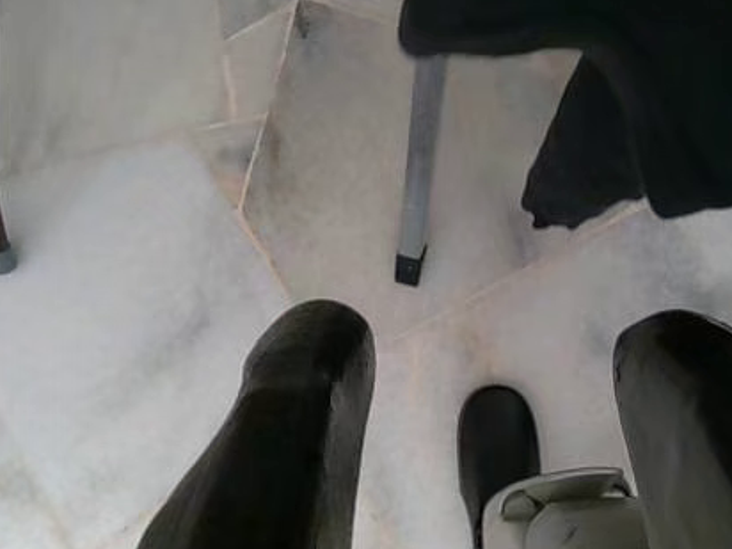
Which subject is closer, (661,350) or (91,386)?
(661,350)

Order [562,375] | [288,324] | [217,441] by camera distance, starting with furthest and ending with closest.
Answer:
1. [562,375]
2. [288,324]
3. [217,441]

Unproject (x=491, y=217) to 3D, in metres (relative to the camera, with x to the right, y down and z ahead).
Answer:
(0.113, -0.051, 0.642)

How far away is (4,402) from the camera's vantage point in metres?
0.683

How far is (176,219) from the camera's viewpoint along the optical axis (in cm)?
67.9

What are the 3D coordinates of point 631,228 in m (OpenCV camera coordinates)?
(0.237, -0.041, 0.626)

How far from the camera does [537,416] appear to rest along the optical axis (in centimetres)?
62.0

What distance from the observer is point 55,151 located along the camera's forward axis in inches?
27.59

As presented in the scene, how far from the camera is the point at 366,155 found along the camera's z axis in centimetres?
66.1

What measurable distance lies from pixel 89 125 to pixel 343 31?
249mm

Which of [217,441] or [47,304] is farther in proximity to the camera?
[47,304]

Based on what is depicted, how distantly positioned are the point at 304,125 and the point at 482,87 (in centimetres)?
16.4

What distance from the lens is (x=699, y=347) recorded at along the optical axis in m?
0.082

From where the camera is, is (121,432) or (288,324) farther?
(121,432)

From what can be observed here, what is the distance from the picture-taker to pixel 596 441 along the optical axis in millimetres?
612

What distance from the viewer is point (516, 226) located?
2.093 ft

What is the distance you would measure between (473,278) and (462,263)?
16 mm

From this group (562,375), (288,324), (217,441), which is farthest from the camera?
(562,375)

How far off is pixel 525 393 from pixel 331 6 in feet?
1.295

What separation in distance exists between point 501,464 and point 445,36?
18.59 inches

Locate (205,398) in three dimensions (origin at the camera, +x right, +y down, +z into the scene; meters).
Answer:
(-0.141, 0.112, 0.659)

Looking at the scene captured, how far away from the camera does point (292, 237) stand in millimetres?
663

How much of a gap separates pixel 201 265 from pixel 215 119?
0.440 feet
